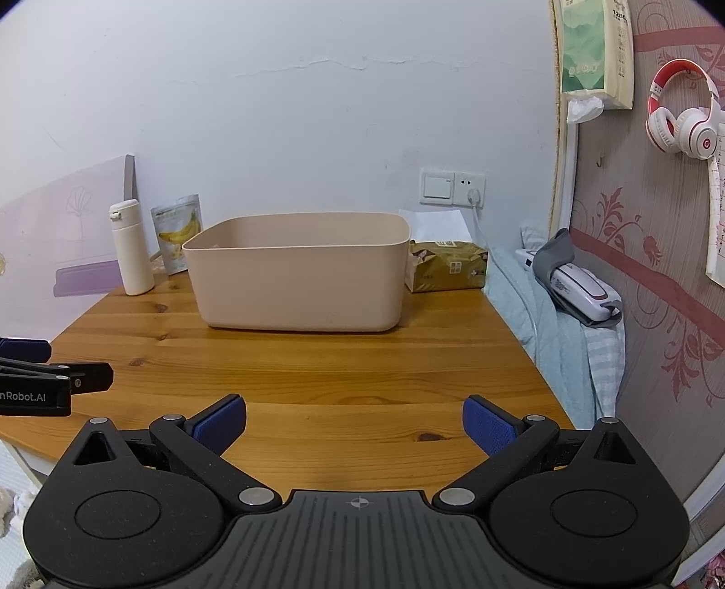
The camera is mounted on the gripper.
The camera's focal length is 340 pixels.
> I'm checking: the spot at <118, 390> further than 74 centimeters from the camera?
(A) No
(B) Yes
A
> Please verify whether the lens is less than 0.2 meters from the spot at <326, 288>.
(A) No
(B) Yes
A
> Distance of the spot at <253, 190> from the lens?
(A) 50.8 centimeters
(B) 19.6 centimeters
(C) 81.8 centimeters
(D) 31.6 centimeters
C
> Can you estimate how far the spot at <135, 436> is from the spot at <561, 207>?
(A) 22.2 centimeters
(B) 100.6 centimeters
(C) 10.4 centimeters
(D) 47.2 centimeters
B
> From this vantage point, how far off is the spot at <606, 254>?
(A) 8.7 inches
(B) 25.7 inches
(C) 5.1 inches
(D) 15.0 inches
B
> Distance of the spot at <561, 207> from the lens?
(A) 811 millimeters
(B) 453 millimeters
A
